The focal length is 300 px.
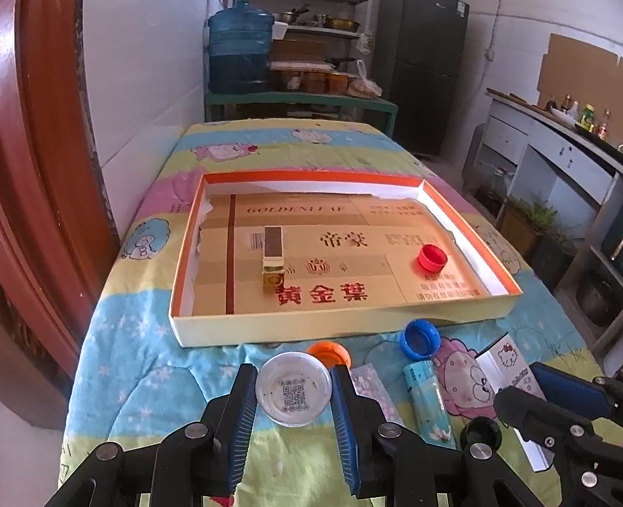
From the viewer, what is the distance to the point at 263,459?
13.9 centimetres

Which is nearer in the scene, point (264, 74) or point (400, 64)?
point (264, 74)

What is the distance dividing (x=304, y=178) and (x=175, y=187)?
0.593ft

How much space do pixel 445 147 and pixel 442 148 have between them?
0.098 ft

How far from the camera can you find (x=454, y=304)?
218 millimetres

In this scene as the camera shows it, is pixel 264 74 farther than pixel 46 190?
Yes

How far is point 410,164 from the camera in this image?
0.56 metres

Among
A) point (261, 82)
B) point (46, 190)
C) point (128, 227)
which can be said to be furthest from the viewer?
point (261, 82)

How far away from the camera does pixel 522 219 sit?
118.6cm

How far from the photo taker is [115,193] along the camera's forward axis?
0.995 ft

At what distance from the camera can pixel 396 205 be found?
1.286ft

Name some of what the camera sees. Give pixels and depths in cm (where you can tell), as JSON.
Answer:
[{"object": "pale blue tube", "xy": [429, 404], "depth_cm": 16.8}, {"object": "gold box", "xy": [273, 256], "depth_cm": 24.8}, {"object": "red cap", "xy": [431, 257], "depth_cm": 30.2}, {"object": "blue cap", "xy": [419, 339], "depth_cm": 21.6}, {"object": "orange-rimmed cardboard tray", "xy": [340, 323], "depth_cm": 20.3}, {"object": "clear round lid", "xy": [293, 389]}]

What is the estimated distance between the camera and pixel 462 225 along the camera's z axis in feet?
1.07

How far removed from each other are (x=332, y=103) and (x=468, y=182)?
98.4cm

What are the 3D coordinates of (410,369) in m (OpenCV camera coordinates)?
(0.069, 0.078, 0.190)

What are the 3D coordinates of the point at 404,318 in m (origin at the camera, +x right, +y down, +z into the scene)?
(0.070, 0.047, 0.215)

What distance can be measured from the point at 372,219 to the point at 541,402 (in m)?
0.27

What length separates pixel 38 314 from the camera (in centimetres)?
23.5
